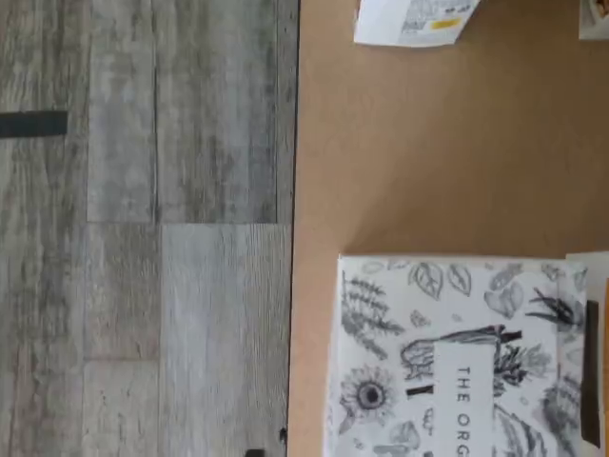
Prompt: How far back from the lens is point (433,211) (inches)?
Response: 13.0 inches

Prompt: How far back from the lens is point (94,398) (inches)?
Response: 15.9 inches

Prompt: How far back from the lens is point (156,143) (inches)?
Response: 16.1 inches

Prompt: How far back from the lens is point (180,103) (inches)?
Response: 16.1 inches

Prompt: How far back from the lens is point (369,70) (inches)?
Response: 13.1 inches

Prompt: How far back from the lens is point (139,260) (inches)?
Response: 16.0 inches

